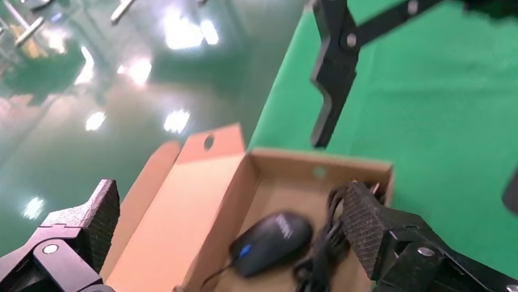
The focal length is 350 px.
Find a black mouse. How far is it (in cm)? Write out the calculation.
Location: (270, 242)
Endpoints: (231, 261), (310, 222)
Apparent size = sqrt((310 - 231)^2 + (261 - 222)^2) = 88 px
True size ≈ 11.0 cm
Distance = focal length * true size / apparent size = 350 * 11.0 / 88 = 43.8 cm
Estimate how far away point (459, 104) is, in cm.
45.4
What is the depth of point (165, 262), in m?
0.471
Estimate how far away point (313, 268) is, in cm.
38.7
